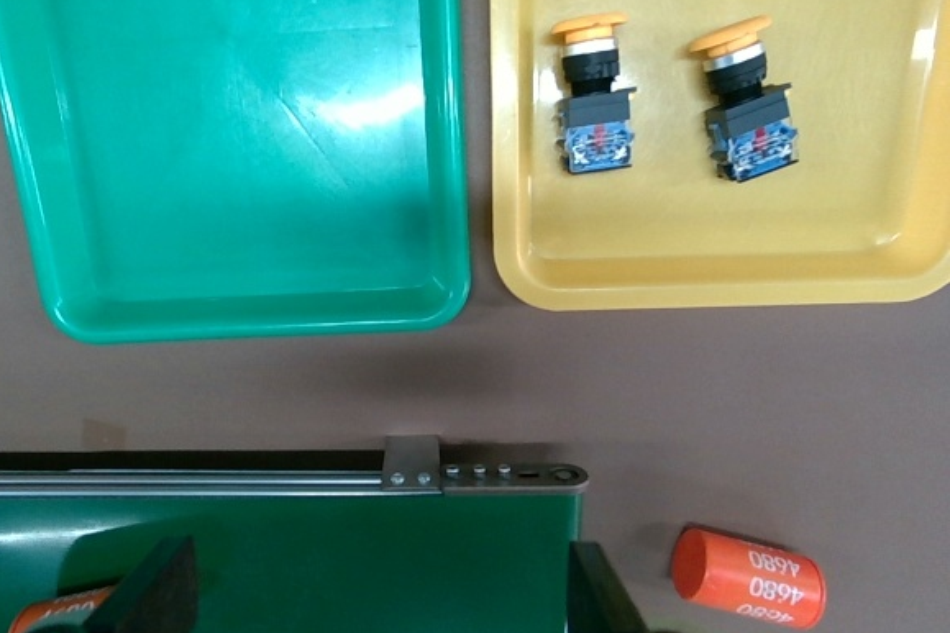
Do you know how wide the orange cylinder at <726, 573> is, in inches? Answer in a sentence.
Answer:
My estimate is 1.8 inches.
